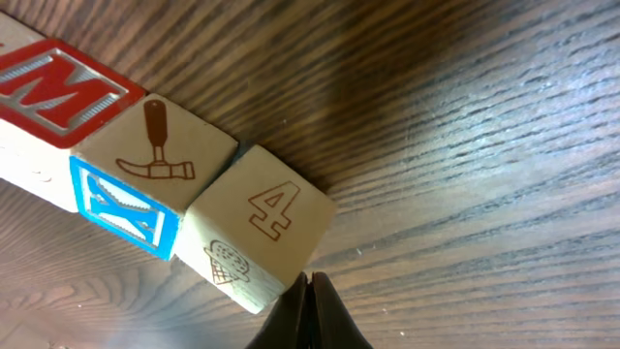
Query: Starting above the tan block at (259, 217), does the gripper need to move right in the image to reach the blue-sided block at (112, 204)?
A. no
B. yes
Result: A.
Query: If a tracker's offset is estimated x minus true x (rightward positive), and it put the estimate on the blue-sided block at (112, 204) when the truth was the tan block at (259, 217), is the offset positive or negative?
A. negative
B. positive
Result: A.
